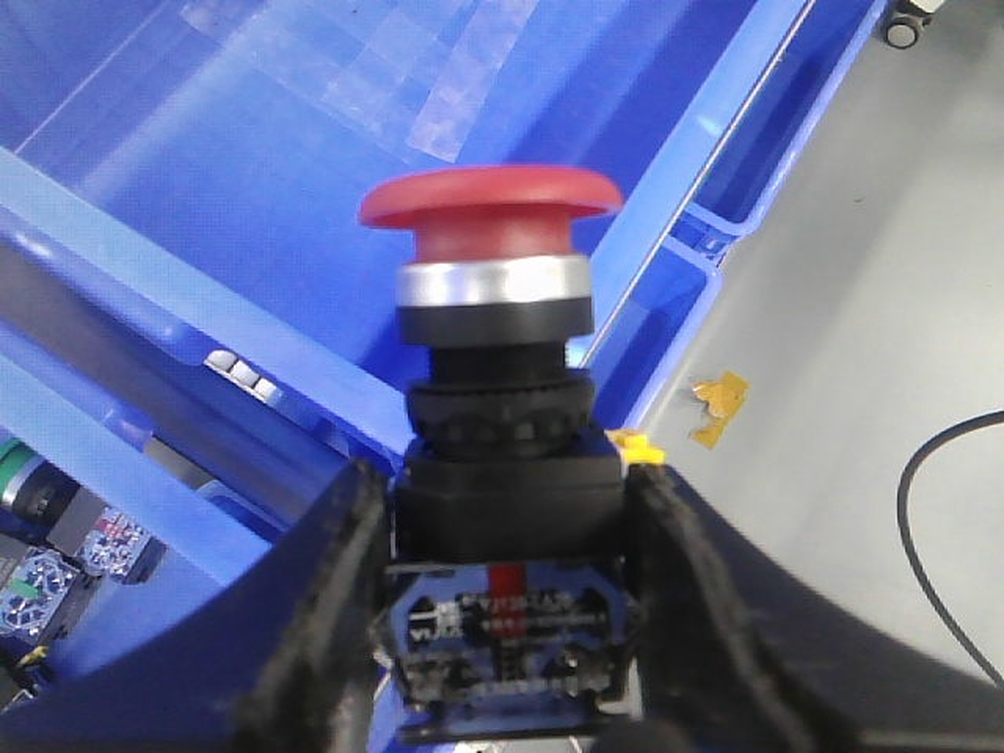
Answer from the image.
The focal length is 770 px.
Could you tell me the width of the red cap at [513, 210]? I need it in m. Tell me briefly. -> Maybe 0.012 m.
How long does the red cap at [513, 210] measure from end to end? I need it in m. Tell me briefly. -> around 0.039 m
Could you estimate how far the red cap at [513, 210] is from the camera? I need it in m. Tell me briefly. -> I'd say 0.109 m.
